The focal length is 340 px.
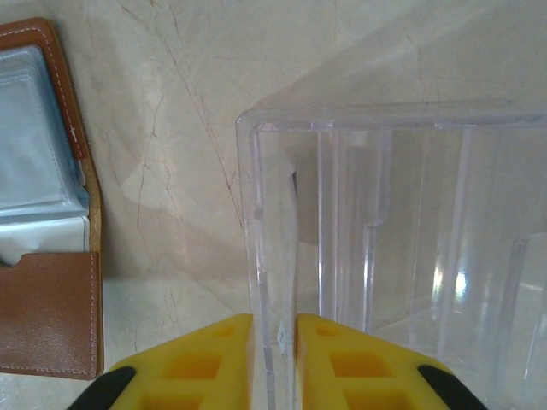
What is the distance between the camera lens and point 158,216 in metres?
0.154

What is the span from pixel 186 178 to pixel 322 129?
6.1 cm

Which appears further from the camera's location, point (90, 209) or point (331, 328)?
point (90, 209)

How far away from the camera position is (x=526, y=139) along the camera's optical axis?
0.114 metres

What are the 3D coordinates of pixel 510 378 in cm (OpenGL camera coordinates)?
(10.2, -7.3, -14.1)

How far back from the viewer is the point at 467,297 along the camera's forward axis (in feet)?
0.439

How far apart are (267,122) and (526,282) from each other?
117 millimetres

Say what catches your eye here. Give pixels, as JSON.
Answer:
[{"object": "clear box", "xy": [392, 239]}]

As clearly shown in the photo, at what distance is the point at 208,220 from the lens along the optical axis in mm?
149

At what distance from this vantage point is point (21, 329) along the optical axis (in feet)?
0.529

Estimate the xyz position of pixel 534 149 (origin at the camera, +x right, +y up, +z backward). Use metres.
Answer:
(0.091, 0.019, -0.114)

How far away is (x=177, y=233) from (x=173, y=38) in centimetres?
8.2

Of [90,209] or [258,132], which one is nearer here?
[258,132]

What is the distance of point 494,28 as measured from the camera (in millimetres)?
107

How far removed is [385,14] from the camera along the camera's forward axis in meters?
0.112

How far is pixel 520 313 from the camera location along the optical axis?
0.432 feet

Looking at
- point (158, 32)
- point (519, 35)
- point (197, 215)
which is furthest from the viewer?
point (197, 215)

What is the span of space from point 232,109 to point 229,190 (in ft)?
0.108
